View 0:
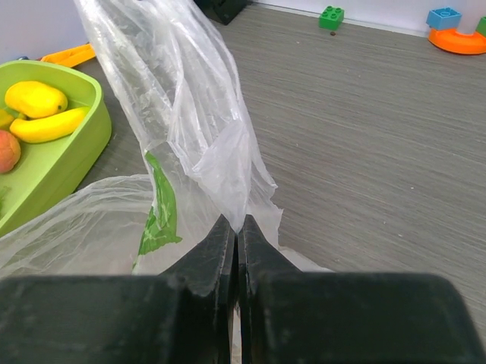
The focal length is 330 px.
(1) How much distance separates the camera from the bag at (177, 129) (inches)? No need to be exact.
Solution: 5 in
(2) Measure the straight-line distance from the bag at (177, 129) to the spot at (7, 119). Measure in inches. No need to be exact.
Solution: 23 in
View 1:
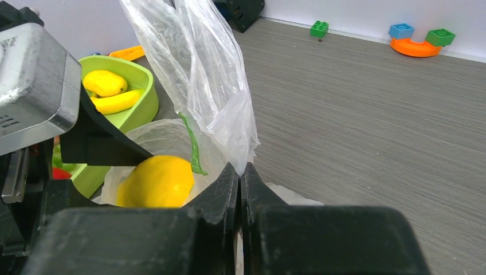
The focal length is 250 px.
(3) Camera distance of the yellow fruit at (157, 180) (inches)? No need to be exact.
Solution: 9 in
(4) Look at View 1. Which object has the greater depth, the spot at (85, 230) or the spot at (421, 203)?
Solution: The spot at (421, 203)
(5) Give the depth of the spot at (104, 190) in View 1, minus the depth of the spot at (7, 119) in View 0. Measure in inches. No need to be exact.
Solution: -12 in
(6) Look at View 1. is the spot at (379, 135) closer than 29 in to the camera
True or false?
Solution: True
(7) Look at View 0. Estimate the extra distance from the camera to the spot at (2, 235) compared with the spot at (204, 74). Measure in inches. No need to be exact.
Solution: 10 in
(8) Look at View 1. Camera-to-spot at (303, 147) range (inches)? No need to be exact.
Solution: 17 in
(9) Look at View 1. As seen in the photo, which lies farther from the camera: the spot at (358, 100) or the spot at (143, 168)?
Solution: The spot at (358, 100)
